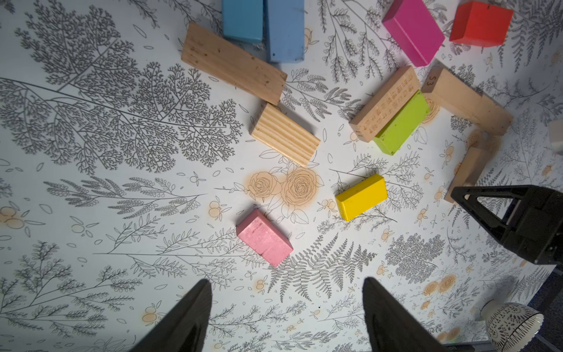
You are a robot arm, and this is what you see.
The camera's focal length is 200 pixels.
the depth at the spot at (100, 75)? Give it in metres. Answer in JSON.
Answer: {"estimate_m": 0.137}
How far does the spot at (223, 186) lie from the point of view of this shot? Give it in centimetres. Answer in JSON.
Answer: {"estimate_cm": 18.8}
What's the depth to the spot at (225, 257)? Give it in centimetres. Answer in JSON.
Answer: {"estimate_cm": 21.2}
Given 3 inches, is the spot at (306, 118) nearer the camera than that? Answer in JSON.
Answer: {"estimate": false}
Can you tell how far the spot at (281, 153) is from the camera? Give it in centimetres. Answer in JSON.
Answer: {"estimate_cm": 17.9}
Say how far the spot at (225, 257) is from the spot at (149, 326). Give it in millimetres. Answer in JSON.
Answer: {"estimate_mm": 108}
